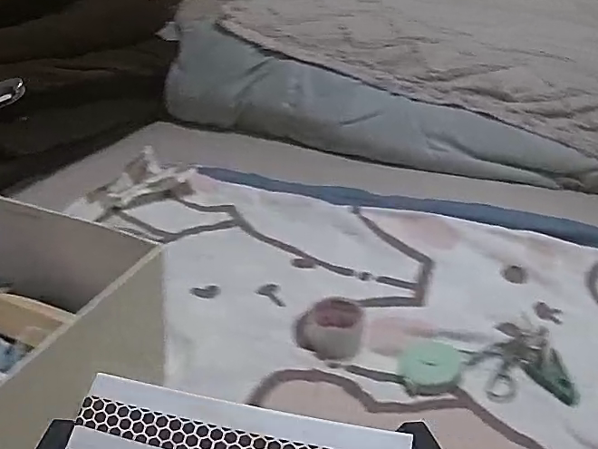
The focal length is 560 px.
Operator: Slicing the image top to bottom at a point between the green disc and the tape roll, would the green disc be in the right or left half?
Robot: right
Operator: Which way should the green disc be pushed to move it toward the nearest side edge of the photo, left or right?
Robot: right
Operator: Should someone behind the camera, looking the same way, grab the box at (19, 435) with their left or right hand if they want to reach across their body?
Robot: right
